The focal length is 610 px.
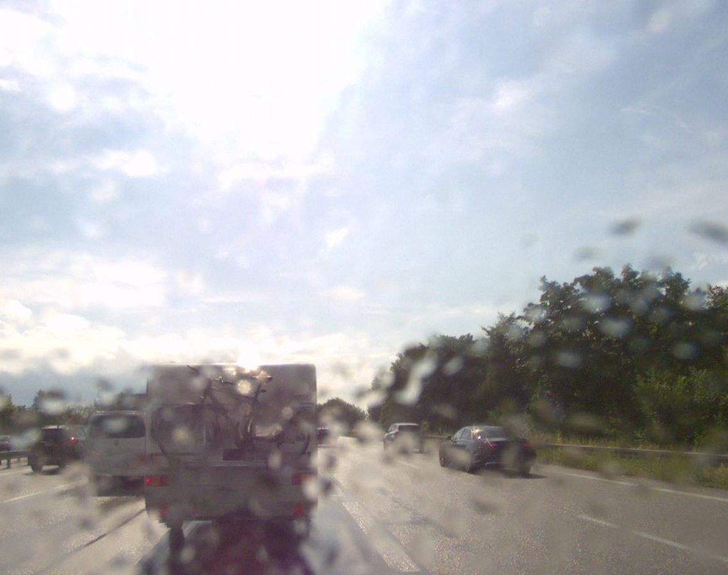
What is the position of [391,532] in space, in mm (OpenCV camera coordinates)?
(386, 3331, 8168)

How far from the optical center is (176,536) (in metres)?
6.83

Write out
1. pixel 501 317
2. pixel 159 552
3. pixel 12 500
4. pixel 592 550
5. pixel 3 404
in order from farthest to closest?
1. pixel 3 404
2. pixel 501 317
3. pixel 12 500
4. pixel 592 550
5. pixel 159 552

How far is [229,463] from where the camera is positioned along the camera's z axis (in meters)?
6.66

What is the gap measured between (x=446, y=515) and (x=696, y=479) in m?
8.97

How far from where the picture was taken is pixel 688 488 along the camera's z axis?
14797 millimetres

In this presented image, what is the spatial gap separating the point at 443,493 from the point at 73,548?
8.37 m

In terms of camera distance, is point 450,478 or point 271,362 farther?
point 450,478

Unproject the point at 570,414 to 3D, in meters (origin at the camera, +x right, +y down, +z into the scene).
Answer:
(9.81, 6.21, 30.69)

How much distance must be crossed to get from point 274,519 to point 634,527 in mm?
5233

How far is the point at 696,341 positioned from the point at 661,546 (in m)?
23.9

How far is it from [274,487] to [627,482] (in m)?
12.2

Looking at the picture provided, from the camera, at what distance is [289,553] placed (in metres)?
7.01

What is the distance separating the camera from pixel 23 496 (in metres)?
12.4

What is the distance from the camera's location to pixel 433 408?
59.0 m

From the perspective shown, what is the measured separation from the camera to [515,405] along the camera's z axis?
44.4m

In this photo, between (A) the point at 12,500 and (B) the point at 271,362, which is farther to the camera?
(A) the point at 12,500

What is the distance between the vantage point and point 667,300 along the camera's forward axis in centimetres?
3090

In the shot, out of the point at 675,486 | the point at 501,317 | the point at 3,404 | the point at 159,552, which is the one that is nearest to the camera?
the point at 159,552

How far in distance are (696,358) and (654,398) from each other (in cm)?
659

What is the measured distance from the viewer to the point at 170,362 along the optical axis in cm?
874

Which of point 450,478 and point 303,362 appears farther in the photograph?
point 450,478

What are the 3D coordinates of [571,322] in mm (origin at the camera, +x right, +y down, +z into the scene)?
(10207, 1991, 32939)
